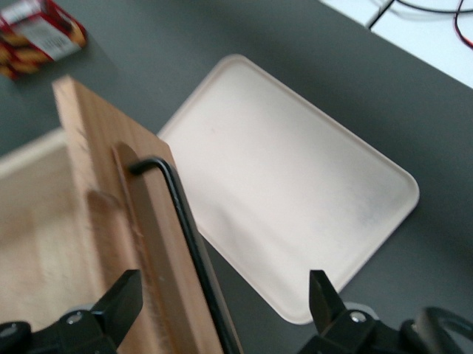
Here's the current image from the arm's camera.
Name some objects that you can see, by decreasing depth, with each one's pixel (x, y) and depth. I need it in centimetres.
- red snack box: [34, 33], 55.2 cm
- white rectangular tray: [280, 189], 44.1 cm
- wooden drawer: [70, 227], 28.4 cm

